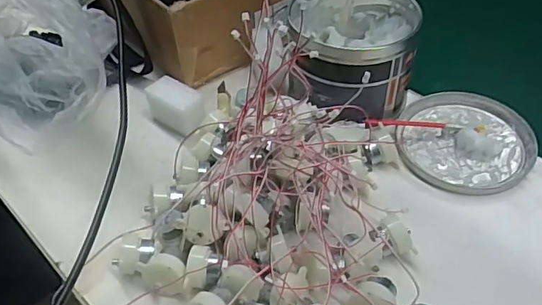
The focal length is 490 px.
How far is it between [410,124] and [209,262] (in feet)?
0.831

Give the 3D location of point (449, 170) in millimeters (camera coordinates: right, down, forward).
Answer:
(167, 17, 458)

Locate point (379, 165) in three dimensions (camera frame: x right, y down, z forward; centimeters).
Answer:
(10.3, 1.2, 46.4)

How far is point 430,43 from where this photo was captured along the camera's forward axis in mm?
828

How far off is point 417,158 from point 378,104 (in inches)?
2.57

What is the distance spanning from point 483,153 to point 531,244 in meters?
0.103

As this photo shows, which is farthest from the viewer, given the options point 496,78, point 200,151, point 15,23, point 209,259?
point 496,78

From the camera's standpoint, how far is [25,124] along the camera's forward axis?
48.6 centimetres

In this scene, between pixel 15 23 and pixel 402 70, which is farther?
pixel 15 23

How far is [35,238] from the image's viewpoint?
424 millimetres

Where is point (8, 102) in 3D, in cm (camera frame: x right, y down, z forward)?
(-25.8, -4.9, 49.3)

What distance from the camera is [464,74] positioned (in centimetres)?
74.7

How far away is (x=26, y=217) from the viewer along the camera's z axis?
1.456 feet

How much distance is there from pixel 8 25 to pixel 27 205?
25.2 cm

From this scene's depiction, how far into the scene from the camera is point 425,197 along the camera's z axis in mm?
442

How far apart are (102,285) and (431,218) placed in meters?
0.277

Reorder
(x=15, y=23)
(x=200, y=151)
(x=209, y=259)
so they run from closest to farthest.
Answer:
(x=209, y=259)
(x=200, y=151)
(x=15, y=23)

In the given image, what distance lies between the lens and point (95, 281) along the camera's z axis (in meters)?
0.394

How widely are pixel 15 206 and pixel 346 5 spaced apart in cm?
38.6

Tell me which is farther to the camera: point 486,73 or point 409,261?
point 486,73

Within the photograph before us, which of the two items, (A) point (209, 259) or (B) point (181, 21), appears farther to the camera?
(B) point (181, 21)

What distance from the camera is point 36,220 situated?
443 mm

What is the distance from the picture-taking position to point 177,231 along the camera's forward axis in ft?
1.300
